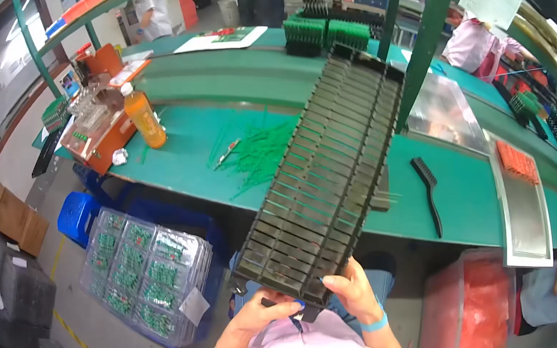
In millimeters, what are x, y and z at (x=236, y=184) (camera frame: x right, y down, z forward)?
(-98, 25, 516)

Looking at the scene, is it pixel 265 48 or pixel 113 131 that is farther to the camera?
pixel 265 48

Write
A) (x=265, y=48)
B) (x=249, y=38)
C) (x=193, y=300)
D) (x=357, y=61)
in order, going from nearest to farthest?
(x=357, y=61)
(x=193, y=300)
(x=265, y=48)
(x=249, y=38)

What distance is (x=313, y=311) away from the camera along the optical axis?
27.4cm

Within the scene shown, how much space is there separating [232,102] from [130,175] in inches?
15.60

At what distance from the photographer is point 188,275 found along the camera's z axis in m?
0.624

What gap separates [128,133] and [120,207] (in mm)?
577

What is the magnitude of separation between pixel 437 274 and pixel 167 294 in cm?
115.3

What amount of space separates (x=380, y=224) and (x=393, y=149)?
0.204 meters

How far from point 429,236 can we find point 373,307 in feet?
0.871

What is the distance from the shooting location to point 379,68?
1.163 feet

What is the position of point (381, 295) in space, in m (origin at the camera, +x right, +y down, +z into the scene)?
(0.316, 0.369, 0.551)

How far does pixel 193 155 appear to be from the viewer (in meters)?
0.568

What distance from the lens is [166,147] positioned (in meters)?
0.591

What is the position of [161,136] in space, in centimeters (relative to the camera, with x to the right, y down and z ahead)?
(-34.1, -11.1, 57.7)

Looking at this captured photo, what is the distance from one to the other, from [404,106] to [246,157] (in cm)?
43.4

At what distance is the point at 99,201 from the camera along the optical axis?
101.7 cm

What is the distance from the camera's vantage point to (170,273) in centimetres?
62.9

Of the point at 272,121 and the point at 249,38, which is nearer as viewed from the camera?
the point at 272,121

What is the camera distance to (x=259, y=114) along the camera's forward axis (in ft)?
2.102

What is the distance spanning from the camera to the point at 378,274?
60.3 cm

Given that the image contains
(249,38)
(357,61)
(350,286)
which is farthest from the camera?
(249,38)
